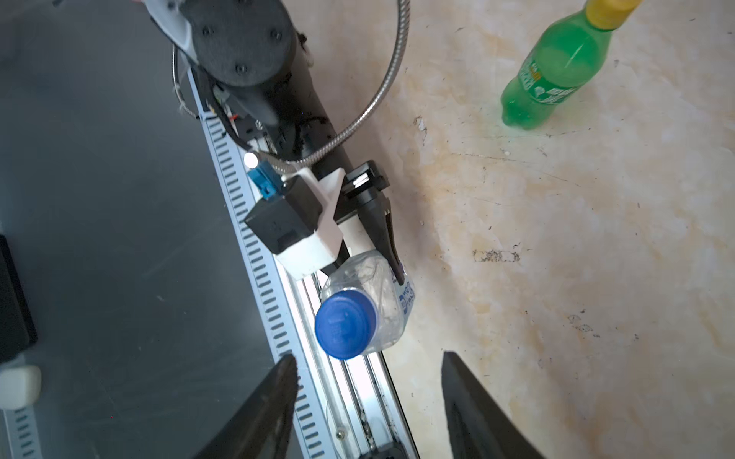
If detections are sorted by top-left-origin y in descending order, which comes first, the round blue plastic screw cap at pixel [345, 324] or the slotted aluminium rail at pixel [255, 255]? The round blue plastic screw cap
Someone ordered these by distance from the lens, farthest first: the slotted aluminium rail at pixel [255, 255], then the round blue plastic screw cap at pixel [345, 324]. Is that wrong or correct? Correct
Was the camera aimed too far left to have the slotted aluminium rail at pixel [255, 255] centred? No
